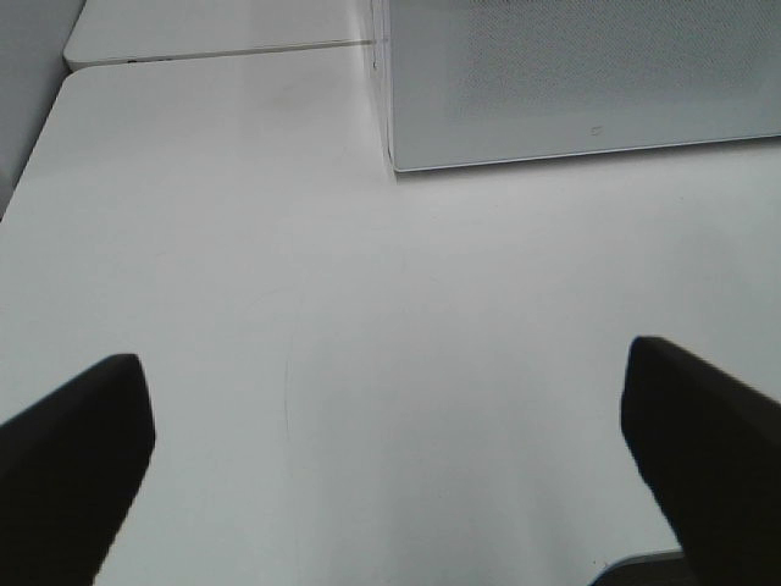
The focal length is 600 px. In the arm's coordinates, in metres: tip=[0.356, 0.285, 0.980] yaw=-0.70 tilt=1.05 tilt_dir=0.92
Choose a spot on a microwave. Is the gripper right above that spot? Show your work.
Microwave: pixel (486, 79)
Going straight down, the gripper lands: below the picture
Offset right in the picture ≈ 0.065 m
Offset up in the picture ≈ 0.345 m
Picture right, in the arm's axes = (cos(yaw), sin(yaw)) = (cos(-0.70), sin(-0.70)) = (0.765, -0.644)
Picture up, in the arm's axes = (-sin(yaw), cos(yaw)) = (0.644, 0.765)
Move = offset right × picture right + offset up × picture up = 0.065 × (0.765, -0.644) + 0.345 × (0.644, 0.765) = (0.272, 0.222) m
Target = tip + move = (0.356, 0.285) + (0.272, 0.222) = (0.628, 0.507) m
Distance to move = √(0.272² + 0.222²) = 0.351 m
Lined up (within 0.02 m)? 0.351 ≥ 0.02, so no
